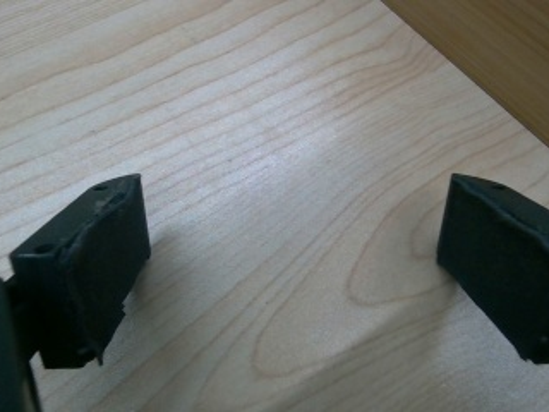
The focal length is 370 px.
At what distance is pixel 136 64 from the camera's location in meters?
0.13

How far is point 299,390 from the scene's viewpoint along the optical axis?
0.09m

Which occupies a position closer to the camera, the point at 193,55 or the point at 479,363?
the point at 479,363

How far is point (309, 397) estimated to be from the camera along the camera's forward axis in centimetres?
8.6

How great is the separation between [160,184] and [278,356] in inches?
2.26

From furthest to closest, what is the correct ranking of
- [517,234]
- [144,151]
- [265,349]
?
1. [144,151]
2. [265,349]
3. [517,234]

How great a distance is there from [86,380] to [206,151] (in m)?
0.07

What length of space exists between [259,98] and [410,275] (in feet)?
0.23

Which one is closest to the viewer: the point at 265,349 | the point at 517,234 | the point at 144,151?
the point at 517,234

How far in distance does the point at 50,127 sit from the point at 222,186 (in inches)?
2.30

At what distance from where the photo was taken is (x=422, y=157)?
11.3 cm

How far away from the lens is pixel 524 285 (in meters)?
0.07

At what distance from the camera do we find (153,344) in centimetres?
9.0

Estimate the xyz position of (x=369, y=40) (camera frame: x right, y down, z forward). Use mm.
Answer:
(34, -59, 133)

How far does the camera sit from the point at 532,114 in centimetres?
11.4

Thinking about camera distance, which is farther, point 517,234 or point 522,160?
point 522,160

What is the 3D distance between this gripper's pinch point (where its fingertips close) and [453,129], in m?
0.06

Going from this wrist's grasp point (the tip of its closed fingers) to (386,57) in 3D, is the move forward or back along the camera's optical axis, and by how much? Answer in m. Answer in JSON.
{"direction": "forward", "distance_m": 0.018}

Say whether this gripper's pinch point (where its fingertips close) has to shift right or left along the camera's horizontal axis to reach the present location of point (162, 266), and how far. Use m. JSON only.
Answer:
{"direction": "left", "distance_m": 0.038}

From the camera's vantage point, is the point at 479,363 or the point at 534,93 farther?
the point at 534,93

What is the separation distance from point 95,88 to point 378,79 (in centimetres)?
9.4

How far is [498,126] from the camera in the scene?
0.12 meters

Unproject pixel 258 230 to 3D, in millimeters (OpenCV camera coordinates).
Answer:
(-5, 7, 103)

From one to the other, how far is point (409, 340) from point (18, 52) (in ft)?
0.51

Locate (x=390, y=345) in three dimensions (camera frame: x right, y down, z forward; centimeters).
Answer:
(2.8, 3.4, 9.1)

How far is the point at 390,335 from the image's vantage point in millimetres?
92

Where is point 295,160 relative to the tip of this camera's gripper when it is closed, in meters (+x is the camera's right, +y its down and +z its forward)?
(-0.002, -0.016, 0.001)
